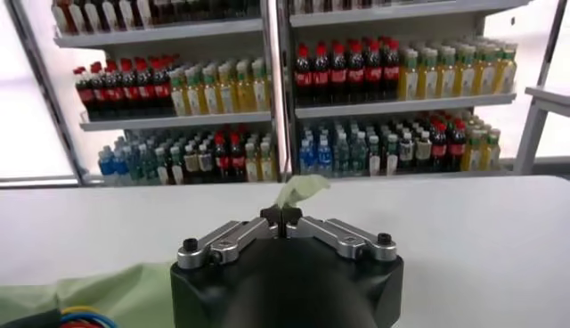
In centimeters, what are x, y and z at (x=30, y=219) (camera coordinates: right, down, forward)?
(-38.2, 8.1, 42.9)

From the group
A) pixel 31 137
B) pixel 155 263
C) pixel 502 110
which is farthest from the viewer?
pixel 31 137

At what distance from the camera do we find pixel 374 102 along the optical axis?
3.981 ft

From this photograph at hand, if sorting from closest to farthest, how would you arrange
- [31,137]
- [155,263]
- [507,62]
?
[155,263] → [507,62] → [31,137]

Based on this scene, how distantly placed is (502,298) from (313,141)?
3.765 feet

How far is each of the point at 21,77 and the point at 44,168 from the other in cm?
61.8

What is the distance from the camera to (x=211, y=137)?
4.725ft

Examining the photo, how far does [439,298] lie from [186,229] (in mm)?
296

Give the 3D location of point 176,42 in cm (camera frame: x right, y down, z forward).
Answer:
(-55.3, -60.9, 144.0)

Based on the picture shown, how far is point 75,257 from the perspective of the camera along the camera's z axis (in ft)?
1.130

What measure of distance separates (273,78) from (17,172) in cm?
213.4

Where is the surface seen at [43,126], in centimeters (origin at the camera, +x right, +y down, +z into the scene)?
(-165.4, -26.3, 195.0)

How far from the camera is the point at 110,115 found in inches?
52.00

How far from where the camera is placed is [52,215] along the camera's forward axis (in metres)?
0.438

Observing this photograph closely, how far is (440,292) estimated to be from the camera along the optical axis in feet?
0.859

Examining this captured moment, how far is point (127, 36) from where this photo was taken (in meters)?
1.167

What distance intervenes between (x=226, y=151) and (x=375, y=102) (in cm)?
68.9

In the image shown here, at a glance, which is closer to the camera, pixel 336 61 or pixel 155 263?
pixel 155 263

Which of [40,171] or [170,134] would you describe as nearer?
[170,134]

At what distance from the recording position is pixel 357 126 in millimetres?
1439

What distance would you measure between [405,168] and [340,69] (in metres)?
0.516

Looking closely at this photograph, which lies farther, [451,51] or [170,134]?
[170,134]

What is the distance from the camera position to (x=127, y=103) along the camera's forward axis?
4.244 ft
